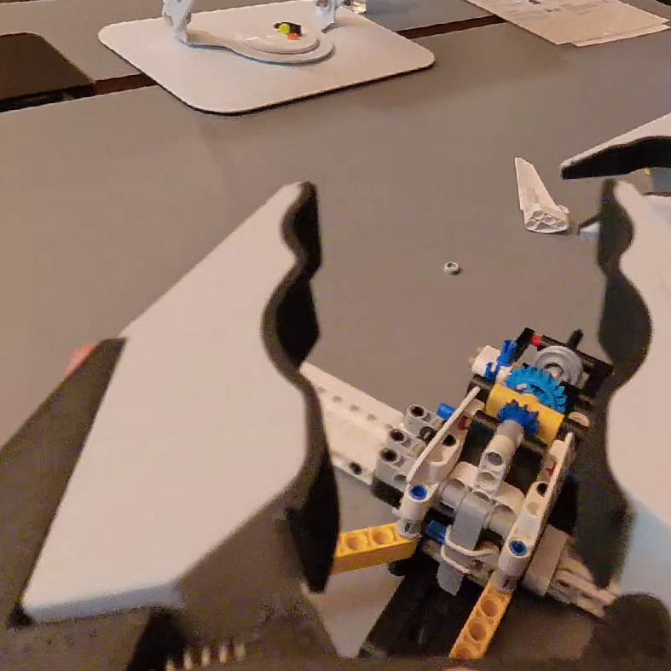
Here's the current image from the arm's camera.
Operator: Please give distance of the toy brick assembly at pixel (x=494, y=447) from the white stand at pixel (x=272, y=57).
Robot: 16.3 inches
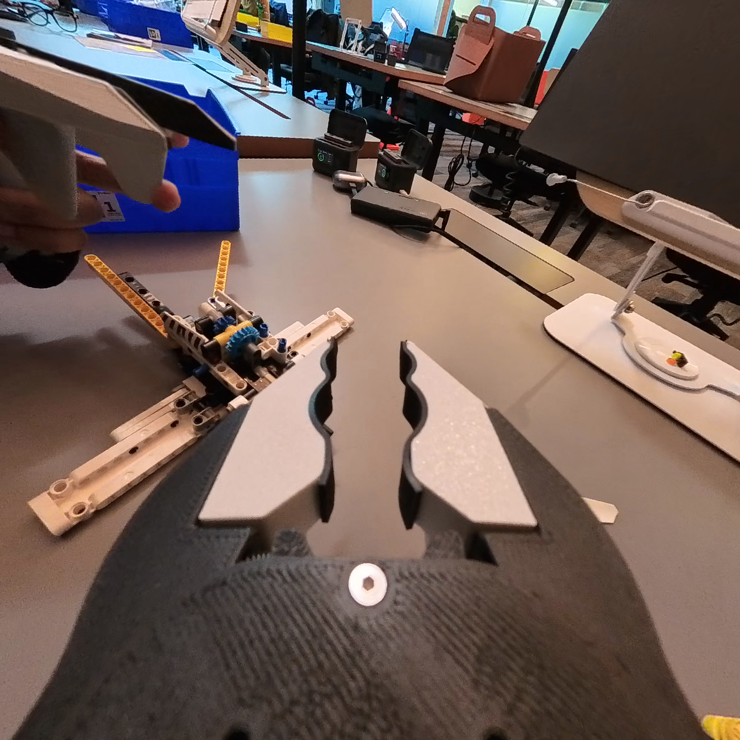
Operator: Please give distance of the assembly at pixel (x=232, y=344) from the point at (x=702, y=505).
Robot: 13.6 inches
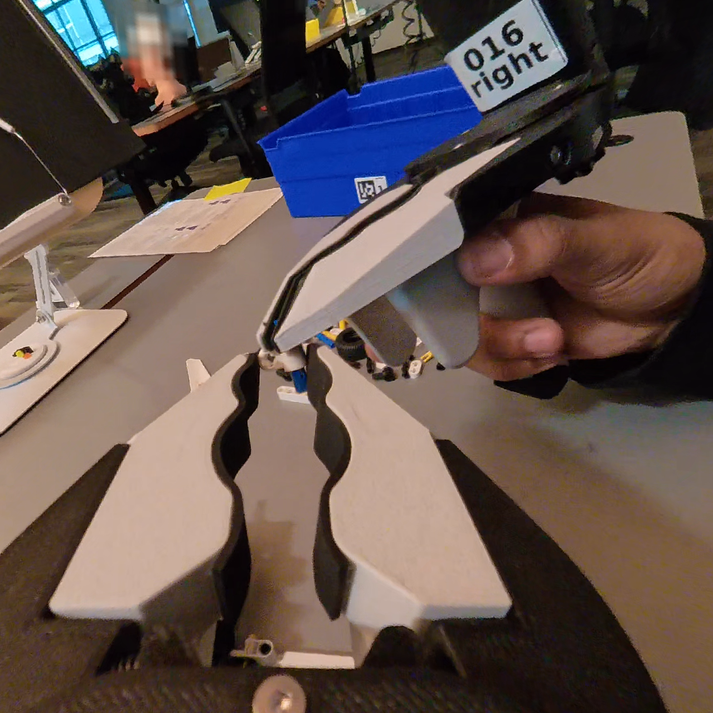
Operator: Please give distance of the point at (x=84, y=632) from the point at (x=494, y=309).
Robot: 7.3 inches
